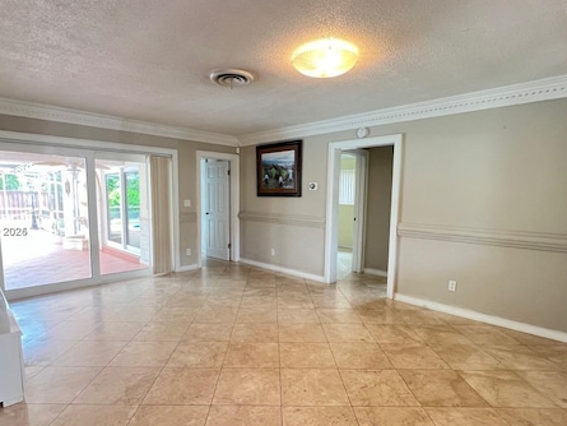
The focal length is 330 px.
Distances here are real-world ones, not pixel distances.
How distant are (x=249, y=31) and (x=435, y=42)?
4.00 feet

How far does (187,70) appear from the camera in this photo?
268cm

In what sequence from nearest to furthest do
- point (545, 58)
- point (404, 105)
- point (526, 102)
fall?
point (545, 58), point (526, 102), point (404, 105)

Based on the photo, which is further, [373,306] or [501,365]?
[373,306]

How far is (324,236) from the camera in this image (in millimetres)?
4795

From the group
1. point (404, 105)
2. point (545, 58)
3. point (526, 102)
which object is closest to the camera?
point (545, 58)

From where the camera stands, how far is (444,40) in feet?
7.28

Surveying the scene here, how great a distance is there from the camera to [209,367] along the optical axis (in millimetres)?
2351

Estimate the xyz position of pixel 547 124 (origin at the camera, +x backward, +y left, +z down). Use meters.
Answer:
(-3.02, -2.31, -0.76)

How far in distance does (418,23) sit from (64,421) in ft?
10.1

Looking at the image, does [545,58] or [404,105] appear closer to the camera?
[545,58]

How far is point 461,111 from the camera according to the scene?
350cm

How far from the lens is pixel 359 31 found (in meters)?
2.09

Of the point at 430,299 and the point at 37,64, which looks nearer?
the point at 37,64

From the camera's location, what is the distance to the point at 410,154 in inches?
153

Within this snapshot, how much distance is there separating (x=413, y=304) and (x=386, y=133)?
208cm

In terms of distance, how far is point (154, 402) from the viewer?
1.93 metres

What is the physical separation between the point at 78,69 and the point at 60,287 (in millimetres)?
2863

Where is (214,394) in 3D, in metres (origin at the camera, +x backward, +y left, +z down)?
(-2.03, 0.45, 1.18)

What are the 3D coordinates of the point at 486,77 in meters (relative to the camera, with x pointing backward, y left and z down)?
(-2.89, -1.69, -1.13)

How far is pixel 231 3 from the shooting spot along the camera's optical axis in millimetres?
1776

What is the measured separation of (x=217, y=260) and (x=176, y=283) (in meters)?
1.69

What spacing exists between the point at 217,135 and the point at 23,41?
3.42 m
